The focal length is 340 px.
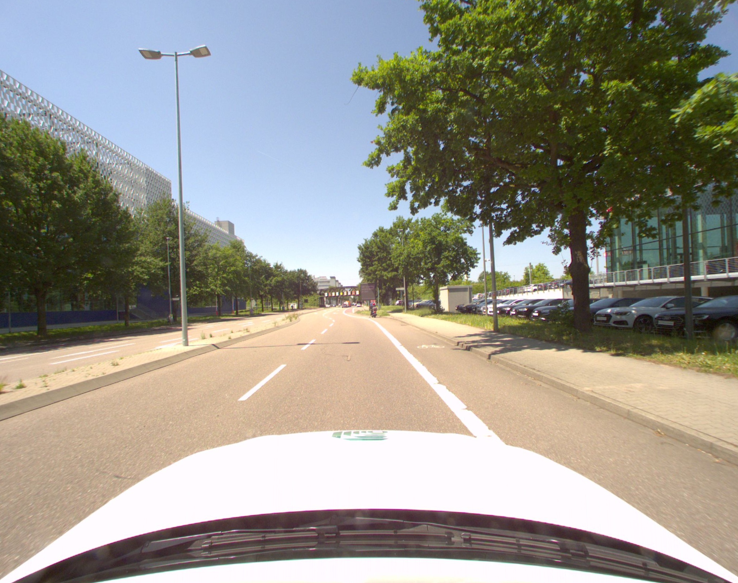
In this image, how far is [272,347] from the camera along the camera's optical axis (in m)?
12.1

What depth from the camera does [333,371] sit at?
7662 millimetres

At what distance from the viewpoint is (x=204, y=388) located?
6189 millimetres

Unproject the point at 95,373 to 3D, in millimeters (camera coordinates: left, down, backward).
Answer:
(5806, 1716, -7011)

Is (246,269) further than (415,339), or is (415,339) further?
(246,269)

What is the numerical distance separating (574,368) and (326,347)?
24.5ft

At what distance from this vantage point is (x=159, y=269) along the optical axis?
42775 millimetres

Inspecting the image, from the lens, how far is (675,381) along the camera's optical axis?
18.1 ft

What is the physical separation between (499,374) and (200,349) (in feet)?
29.2

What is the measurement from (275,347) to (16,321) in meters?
45.8

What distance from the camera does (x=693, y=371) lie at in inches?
233

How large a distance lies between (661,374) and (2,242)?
32606 mm

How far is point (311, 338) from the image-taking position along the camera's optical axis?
15055mm

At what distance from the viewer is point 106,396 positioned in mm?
5730

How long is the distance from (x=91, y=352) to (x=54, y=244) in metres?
15.9

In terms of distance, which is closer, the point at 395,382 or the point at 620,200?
the point at 395,382

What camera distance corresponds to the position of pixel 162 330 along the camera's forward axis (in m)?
33.7

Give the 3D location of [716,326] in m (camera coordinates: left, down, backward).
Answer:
(-9.83, 1.00, -10.11)

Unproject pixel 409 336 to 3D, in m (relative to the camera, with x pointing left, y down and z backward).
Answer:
(-1.74, 1.97, -15.11)

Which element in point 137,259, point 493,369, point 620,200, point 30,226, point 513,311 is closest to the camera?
point 493,369

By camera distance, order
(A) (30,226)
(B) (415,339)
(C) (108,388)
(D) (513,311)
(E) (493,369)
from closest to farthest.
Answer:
(C) (108,388) < (E) (493,369) < (B) (415,339) < (D) (513,311) < (A) (30,226)

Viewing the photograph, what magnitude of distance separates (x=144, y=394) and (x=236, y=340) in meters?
8.24

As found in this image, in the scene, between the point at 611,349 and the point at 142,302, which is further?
the point at 142,302
